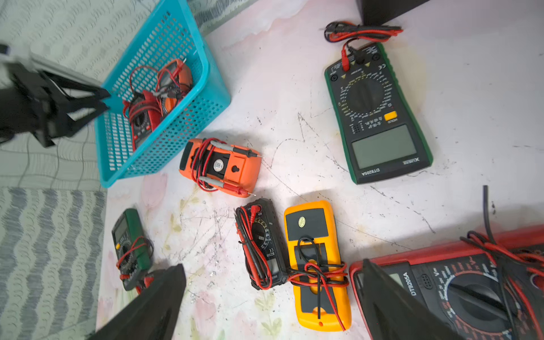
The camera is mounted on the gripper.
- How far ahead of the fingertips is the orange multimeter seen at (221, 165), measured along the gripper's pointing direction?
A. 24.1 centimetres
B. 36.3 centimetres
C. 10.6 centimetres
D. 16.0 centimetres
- A. 24.1 centimetres
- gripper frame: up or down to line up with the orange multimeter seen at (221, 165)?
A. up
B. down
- B. down
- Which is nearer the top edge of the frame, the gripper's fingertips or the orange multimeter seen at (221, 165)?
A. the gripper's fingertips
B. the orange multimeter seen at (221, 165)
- B. the orange multimeter seen at (221, 165)
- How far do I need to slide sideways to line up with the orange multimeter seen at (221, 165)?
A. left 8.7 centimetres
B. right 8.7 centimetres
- A. left 8.7 centimetres
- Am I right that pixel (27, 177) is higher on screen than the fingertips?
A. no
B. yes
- B. yes
